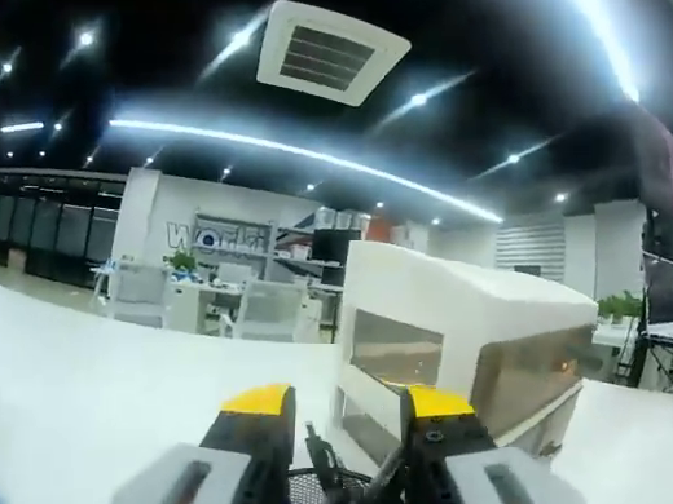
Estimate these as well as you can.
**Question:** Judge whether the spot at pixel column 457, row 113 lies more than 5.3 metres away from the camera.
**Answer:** no

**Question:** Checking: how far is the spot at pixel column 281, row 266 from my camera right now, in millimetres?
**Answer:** Maybe 4852 millimetres.

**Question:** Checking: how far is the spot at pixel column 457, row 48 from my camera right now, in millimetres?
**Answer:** Around 1582 millimetres.

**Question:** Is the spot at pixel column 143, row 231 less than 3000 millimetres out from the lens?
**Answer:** no

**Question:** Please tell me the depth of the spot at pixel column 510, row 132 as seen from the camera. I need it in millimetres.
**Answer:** Depth: 2431 millimetres.

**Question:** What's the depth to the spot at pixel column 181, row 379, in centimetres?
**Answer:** About 41.4 centimetres from the camera.

